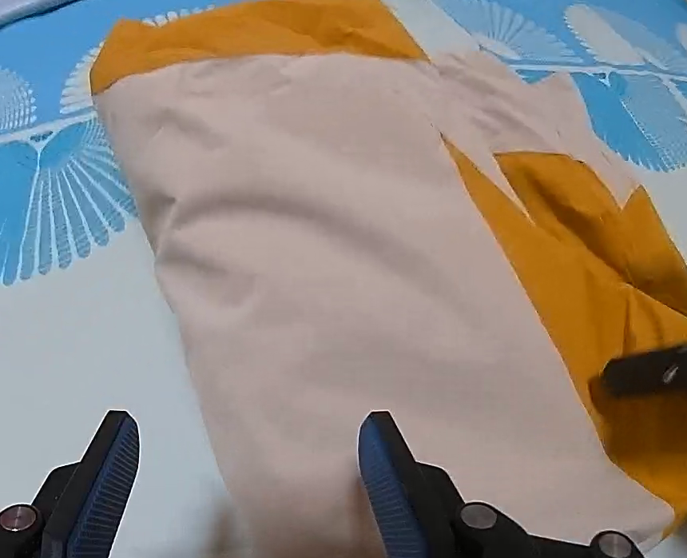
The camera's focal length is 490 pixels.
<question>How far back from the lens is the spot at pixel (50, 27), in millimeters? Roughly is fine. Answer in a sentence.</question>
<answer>Looking through the camera, the spot at pixel (50, 27) is about 437 millimeters away.</answer>
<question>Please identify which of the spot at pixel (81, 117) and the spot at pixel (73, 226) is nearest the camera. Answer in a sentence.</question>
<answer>Measured from the camera, the closer of the spot at pixel (81, 117) and the spot at pixel (73, 226) is the spot at pixel (73, 226).</answer>
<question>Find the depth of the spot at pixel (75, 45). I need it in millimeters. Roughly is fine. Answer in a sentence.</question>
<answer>The spot at pixel (75, 45) sits 419 millimeters from the camera.</answer>
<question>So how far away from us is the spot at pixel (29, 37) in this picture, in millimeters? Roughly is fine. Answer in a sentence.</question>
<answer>From the lens, the spot at pixel (29, 37) is about 426 millimeters away.</answer>
